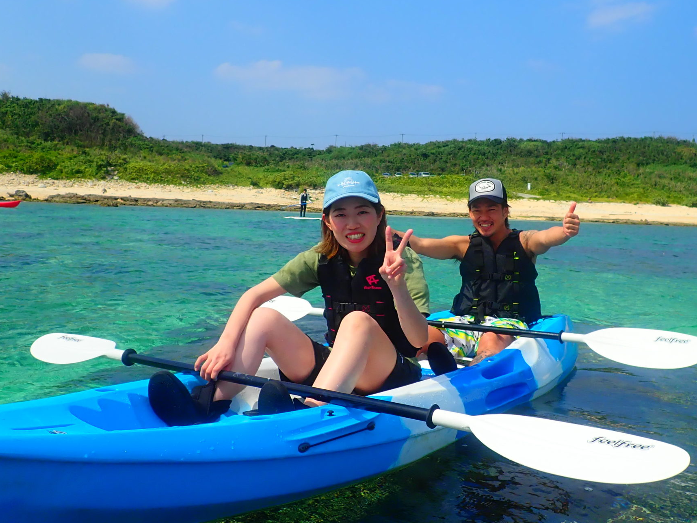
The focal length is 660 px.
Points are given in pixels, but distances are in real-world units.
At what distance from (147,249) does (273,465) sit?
11299 millimetres

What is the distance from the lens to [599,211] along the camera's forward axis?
2583 centimetres

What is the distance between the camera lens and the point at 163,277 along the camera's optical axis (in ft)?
32.9

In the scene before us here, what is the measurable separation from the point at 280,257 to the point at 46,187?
57.9ft

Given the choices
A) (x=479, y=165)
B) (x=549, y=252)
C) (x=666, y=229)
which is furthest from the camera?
(x=479, y=165)

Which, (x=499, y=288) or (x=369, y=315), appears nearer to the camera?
(x=369, y=315)

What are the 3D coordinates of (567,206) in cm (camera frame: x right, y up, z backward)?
(926, 232, -2720)

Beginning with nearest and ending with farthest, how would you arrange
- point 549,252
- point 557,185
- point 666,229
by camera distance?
point 549,252 < point 666,229 < point 557,185

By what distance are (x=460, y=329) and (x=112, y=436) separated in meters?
2.75

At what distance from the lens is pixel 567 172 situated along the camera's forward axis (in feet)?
108

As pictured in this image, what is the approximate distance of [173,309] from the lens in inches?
307

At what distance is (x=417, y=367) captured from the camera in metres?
3.43

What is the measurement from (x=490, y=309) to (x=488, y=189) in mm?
901

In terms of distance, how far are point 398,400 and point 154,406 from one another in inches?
42.4

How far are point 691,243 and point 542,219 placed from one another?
19.3ft

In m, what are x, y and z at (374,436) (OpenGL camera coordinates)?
(0.12, -0.78, -2.99)

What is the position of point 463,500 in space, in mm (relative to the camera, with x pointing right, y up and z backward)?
(554, -1138, -3155)

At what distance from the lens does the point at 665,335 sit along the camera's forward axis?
4439 mm

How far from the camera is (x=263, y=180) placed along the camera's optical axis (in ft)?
105

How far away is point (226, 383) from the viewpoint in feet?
10.3

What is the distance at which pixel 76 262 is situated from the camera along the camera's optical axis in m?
11.1

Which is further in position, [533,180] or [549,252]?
[533,180]
